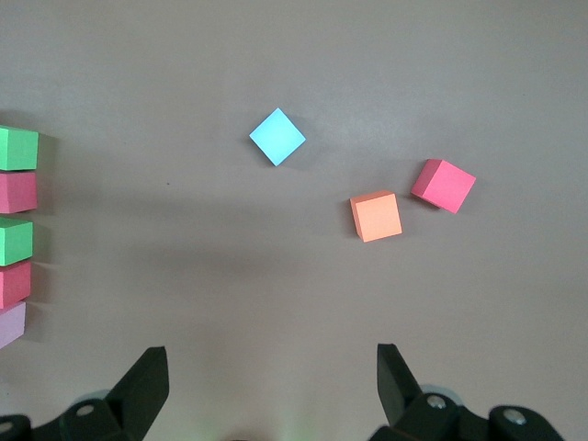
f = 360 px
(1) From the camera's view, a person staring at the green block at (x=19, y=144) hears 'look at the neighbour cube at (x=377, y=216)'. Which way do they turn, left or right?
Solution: right
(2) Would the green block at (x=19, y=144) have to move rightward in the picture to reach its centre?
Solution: yes
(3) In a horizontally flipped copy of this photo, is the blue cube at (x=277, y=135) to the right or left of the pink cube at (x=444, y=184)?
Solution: right
